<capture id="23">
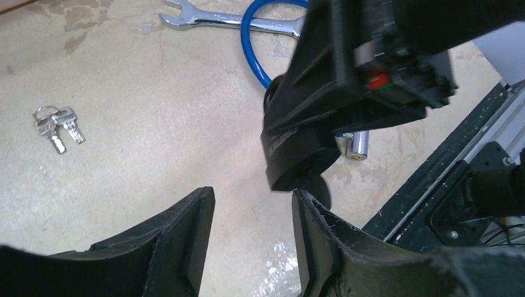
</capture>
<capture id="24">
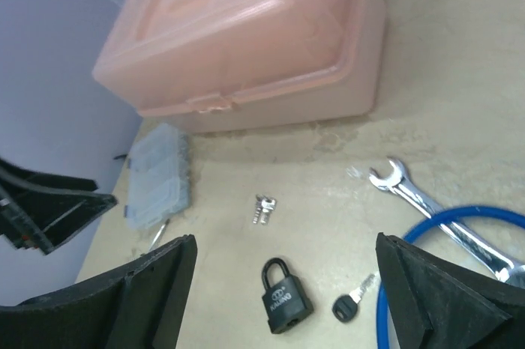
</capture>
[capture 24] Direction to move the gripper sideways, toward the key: right.
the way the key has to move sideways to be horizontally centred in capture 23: right.
